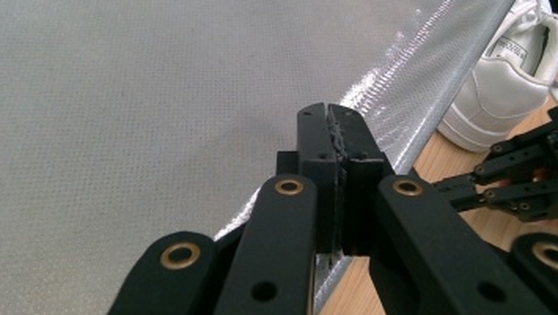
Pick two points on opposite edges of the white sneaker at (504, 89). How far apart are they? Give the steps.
Physical size ≈ 16.1 cm
Opposite edges: (467, 149), (553, 15)
Size in the image = sqrt((553 - 467)^2 + (149 - 15)^2) = 159 px
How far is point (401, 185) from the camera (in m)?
0.07
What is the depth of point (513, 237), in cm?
32.7
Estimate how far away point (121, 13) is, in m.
0.14
